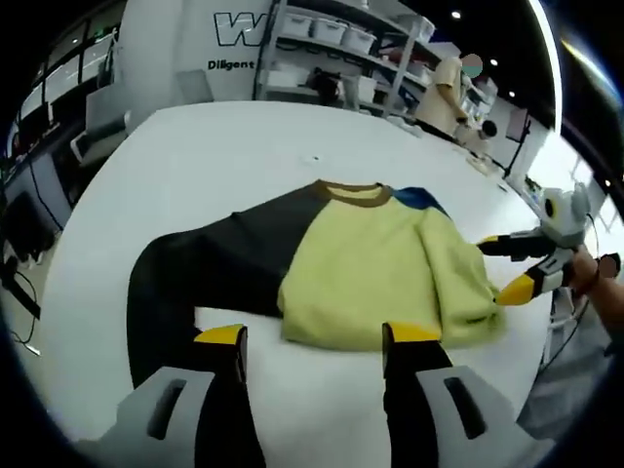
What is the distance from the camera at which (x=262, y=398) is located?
112mm

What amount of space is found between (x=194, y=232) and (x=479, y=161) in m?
1.673

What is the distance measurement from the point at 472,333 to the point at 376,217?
0.662 ft

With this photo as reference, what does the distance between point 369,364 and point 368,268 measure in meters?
0.103

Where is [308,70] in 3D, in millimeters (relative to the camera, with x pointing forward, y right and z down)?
(1930, -96, -1972)

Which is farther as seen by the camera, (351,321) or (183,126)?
(183,126)

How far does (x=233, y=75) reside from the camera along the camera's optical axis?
1.648m

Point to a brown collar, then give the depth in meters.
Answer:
[353, 193], 0.316 meters

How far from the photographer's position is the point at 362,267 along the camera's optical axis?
217mm

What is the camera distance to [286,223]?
9.42 inches

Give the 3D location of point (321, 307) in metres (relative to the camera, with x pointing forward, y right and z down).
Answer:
(0.163, 0.004, 0.061)

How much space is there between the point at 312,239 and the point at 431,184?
1.296 ft

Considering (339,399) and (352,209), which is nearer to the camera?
(339,399)

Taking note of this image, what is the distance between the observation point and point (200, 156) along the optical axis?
1.043ft

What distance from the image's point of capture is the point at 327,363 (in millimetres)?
143

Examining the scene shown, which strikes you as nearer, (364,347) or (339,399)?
(339,399)

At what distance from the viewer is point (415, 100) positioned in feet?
8.589

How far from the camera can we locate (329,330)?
14.5 centimetres
